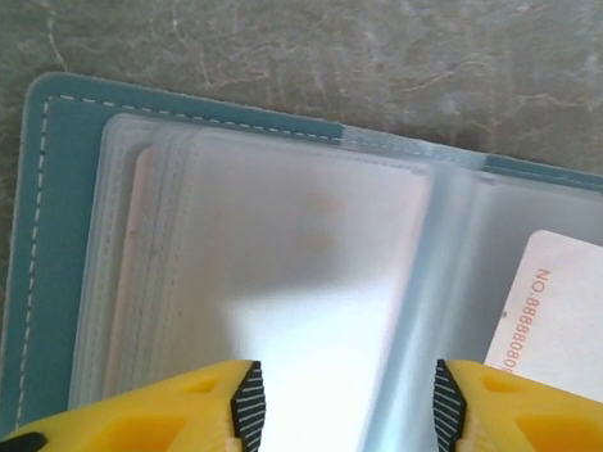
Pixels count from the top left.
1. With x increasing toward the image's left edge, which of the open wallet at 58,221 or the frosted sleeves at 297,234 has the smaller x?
the frosted sleeves
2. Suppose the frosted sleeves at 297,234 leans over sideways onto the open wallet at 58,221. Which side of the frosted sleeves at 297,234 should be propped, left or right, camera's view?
left
